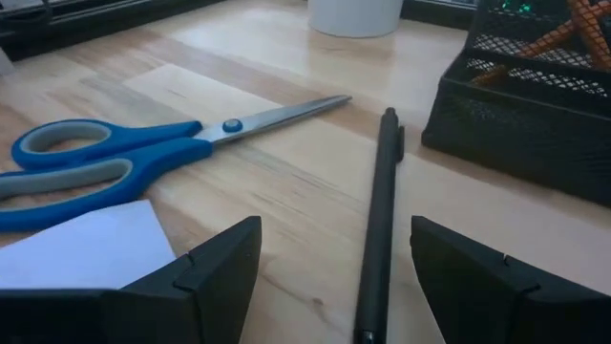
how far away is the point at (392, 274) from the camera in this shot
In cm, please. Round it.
The point at (392, 274) sits about 11 centimeters away.
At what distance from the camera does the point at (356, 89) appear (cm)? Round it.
Looks like 22 centimeters.
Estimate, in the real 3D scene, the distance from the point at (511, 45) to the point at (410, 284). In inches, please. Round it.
Around 6 inches, point to point.
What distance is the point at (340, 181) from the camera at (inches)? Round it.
Somewhere near 6 inches.
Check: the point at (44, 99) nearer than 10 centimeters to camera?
no
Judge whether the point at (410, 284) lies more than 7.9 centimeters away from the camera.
yes
